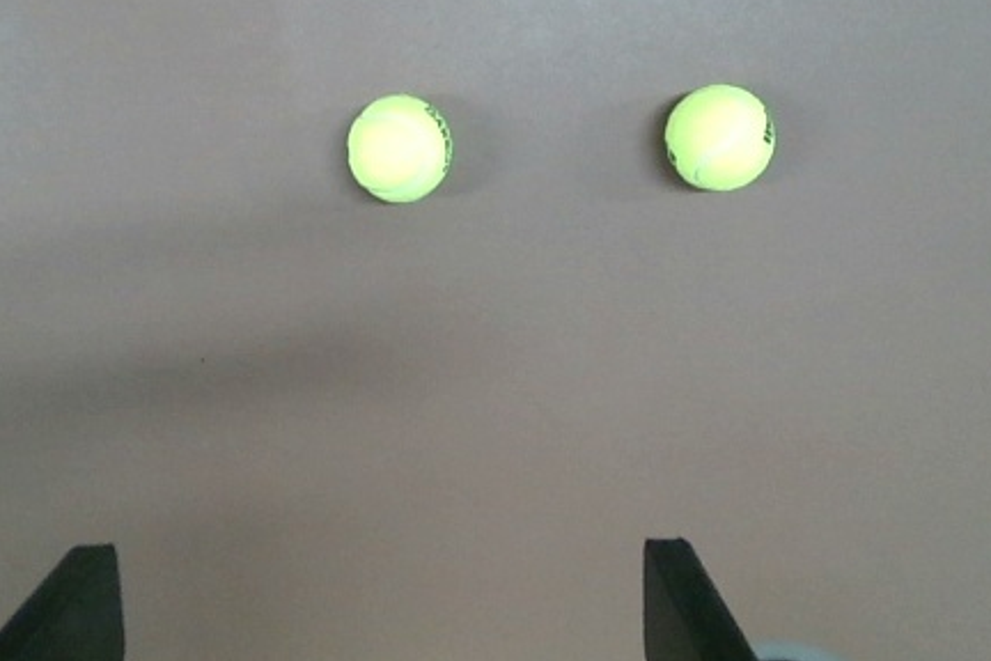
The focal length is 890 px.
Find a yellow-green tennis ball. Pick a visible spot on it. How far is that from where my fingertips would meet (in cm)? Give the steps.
Where the fingertips would meet: pixel (382, 556), depth: about 16.4 cm
Yellow-green tennis ball: pixel (719, 127), depth: about 54.7 cm
Forward = object depth - fingertip depth = 54.7 - 16.4 = 38.3 cm
Right of the fingertips: about 18.2 cm
Down from the fingertips: about -12.5 cm
Total distance = sqrt(forward^2 + right^2 + down^2) = sqrt(38.3^2 + 18.2^2 + (-12.5)^2) = 44.2 cm
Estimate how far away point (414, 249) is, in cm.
61.7
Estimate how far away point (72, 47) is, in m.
0.594
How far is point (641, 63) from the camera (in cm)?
59.3
